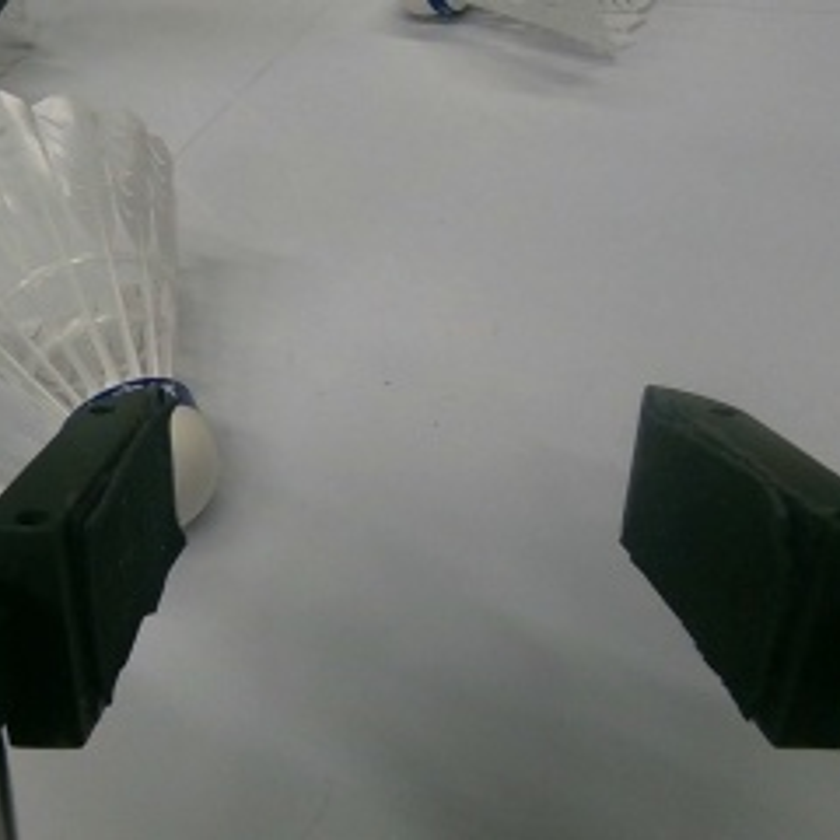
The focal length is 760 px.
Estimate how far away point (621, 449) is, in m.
0.14
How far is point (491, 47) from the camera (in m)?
0.24
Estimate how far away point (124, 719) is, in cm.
12.3
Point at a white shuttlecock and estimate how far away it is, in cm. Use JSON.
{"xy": [29, 229], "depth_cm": 13.8}
